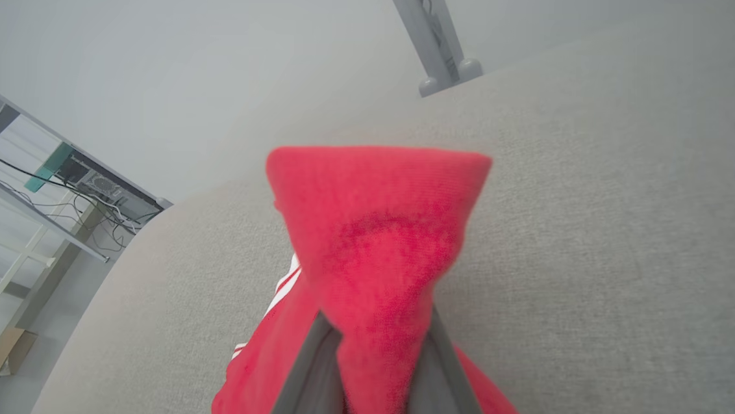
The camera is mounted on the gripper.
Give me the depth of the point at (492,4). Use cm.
Somewhere near 49.9 centimetres.

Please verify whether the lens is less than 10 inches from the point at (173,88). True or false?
False.

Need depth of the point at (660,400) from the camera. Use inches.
Approximately 4.1 inches.

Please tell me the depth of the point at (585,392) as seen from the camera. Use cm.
11.7 centimetres, roughly.

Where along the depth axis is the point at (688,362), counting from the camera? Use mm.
Roughly 107 millimetres from the viewpoint.

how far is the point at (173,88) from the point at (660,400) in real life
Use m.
About 0.876 metres.

